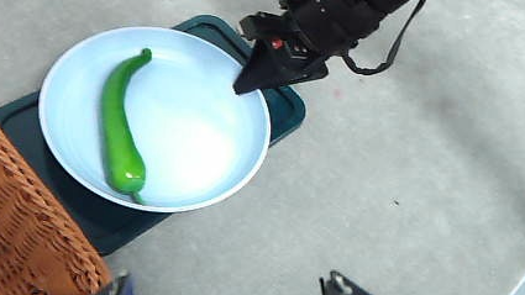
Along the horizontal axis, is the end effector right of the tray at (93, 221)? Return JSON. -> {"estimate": true}
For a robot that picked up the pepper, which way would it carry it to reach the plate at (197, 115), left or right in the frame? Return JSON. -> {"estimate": "right"}
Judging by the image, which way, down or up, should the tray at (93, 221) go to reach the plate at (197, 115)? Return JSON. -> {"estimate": "up"}
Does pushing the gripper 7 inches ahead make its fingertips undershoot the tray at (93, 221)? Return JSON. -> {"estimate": true}
